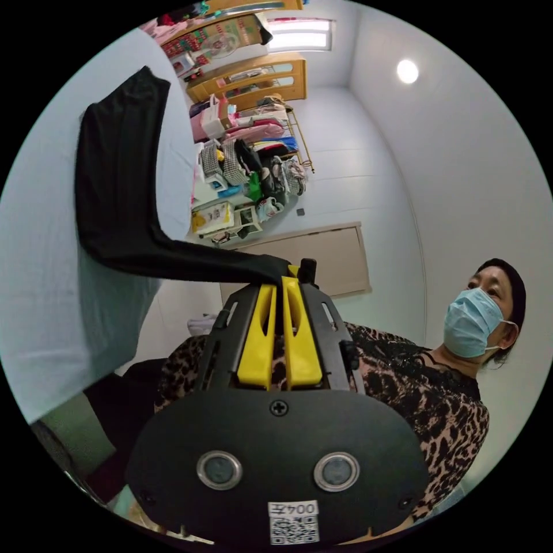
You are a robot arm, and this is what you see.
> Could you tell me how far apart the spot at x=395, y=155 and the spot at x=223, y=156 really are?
around 271 centimeters
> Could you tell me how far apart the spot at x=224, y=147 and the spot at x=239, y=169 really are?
around 33 centimeters
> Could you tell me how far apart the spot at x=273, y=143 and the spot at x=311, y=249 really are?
around 145 centimeters
